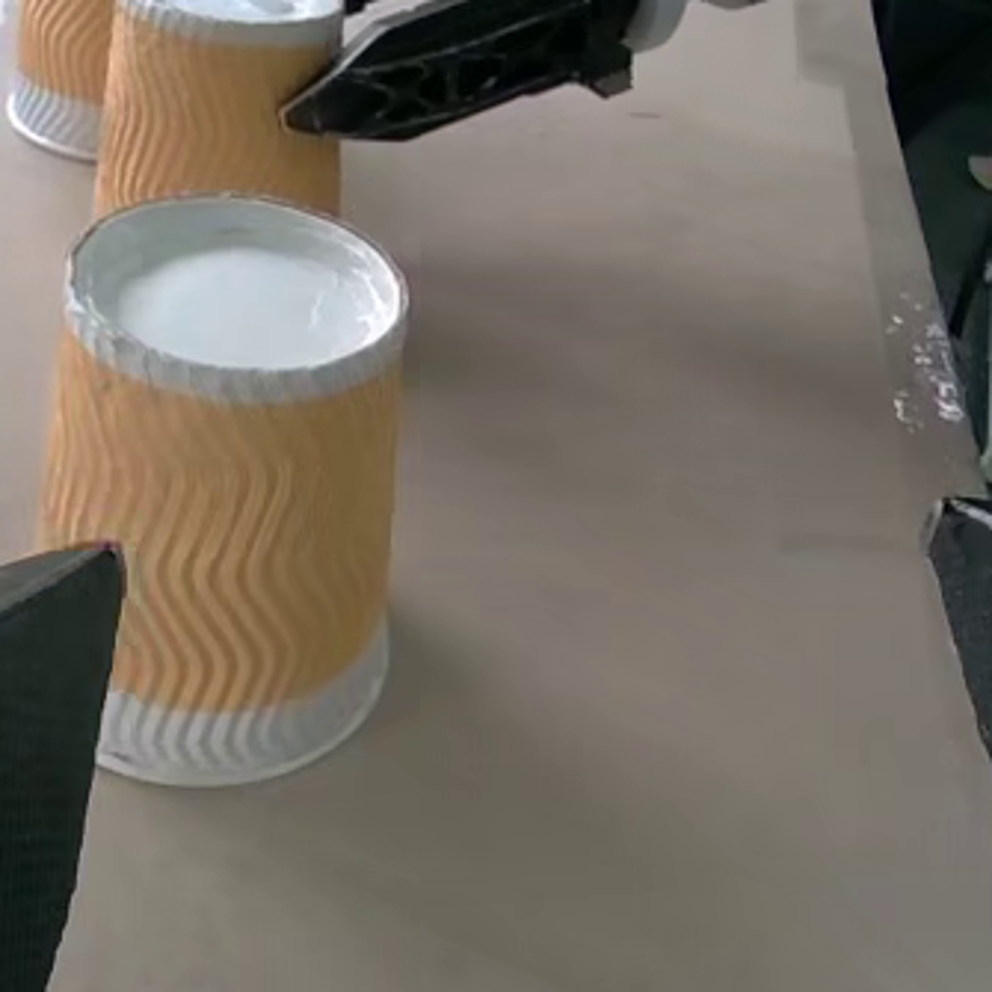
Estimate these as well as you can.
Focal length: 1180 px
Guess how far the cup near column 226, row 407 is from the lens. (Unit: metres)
~0.175 metres
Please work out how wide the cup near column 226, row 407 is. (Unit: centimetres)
~6.0 centimetres
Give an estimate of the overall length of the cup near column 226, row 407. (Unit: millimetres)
~104 millimetres
